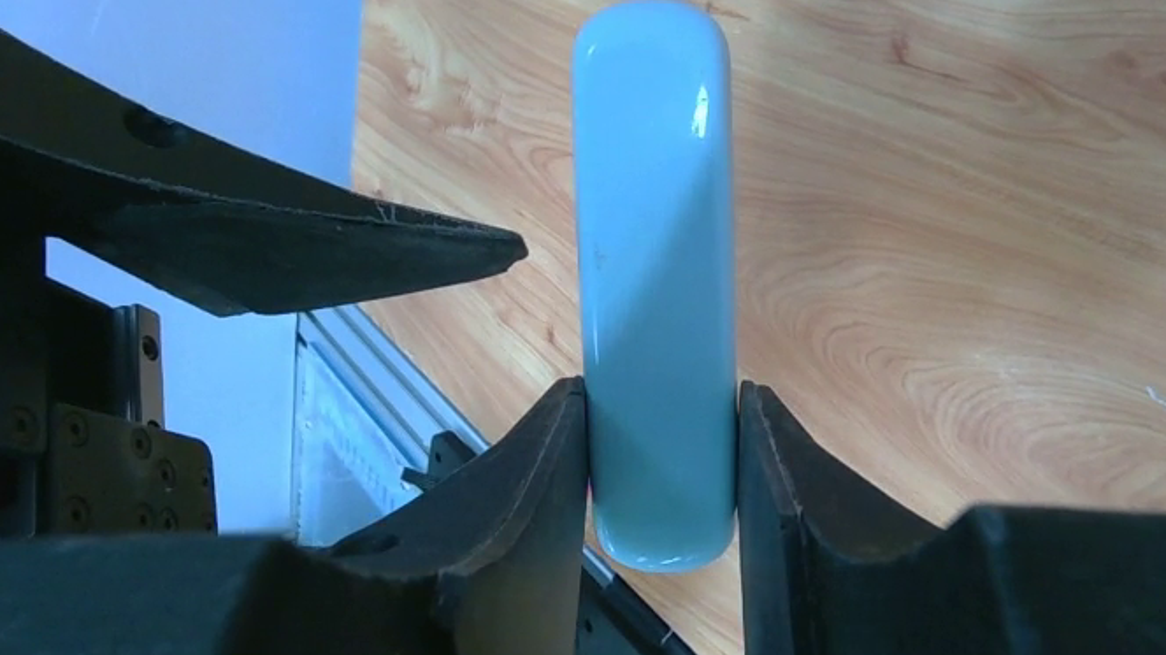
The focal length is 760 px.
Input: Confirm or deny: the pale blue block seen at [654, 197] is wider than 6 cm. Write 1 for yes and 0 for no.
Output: 0
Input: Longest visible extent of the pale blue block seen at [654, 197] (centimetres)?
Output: Roughly 10.2 cm at its longest.
